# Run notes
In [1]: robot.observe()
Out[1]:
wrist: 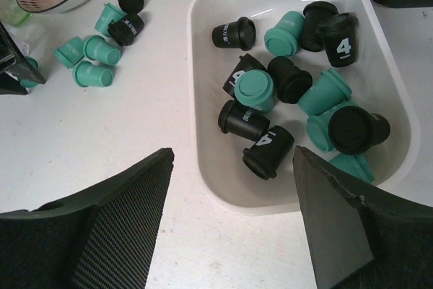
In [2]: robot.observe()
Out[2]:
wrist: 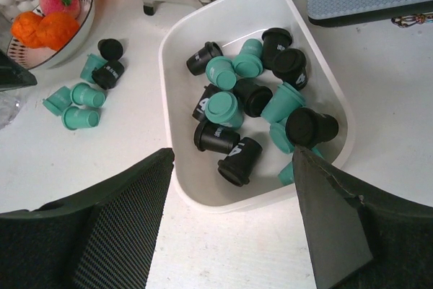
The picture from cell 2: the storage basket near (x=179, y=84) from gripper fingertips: 8.5 inches
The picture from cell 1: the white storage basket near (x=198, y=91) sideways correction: left: 1.0 inches
